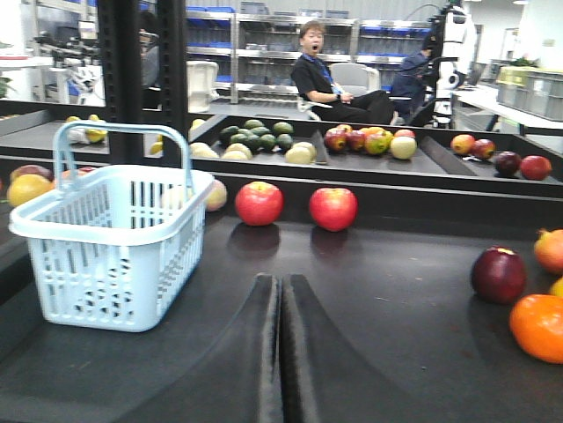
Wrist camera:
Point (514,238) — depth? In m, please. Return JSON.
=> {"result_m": 0.921}
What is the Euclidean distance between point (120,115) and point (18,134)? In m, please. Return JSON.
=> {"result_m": 0.820}
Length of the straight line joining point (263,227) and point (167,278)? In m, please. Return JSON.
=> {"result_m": 0.360}
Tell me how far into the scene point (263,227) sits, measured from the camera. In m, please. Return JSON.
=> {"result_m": 0.915}
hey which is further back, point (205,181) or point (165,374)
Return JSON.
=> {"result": "point (205,181)"}
